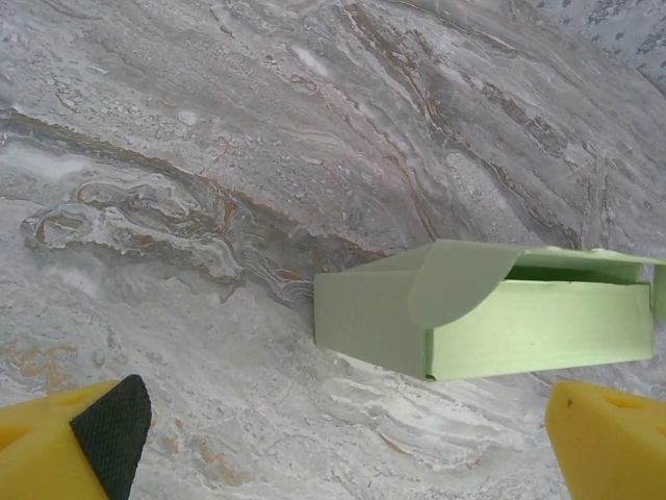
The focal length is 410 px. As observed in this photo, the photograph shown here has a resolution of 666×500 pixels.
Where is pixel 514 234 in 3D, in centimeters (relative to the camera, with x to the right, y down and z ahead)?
(15.2, -1.4, 35.1)

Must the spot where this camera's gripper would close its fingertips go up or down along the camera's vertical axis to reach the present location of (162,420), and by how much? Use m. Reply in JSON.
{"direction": "down", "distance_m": 0.044}

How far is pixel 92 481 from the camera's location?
0.07 metres

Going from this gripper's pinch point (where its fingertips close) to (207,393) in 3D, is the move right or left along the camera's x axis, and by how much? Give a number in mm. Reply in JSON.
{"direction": "left", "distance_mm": 66}

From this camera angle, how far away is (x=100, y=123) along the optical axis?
0.22 metres

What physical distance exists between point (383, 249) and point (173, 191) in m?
0.14

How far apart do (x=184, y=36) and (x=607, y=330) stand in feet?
0.99

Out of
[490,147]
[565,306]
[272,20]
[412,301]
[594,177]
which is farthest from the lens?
[594,177]

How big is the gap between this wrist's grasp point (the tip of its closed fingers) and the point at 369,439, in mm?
157

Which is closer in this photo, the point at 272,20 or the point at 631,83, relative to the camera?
the point at 272,20

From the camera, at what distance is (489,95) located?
40.9 cm

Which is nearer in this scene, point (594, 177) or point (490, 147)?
point (490, 147)

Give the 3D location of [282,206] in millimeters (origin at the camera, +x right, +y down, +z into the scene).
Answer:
(-35, -28, 258)

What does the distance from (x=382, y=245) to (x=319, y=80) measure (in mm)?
136

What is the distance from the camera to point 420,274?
15.1 cm

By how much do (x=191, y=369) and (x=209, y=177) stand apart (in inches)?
4.32

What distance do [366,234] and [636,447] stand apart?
0.22m

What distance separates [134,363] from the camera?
19.3 centimetres

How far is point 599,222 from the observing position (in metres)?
0.42

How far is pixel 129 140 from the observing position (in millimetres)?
228

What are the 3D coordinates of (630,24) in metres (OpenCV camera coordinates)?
(0.415, -0.321, 0.575)

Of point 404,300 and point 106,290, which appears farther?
point 106,290

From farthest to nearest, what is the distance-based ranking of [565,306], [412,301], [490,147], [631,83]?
[631,83] → [490,147] → [565,306] → [412,301]

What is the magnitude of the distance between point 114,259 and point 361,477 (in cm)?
17.4

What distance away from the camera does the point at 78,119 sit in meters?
0.22

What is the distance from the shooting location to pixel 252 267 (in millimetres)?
235

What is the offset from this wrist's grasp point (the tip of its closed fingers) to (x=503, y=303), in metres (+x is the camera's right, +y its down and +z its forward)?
(0.066, -0.013, 0.074)
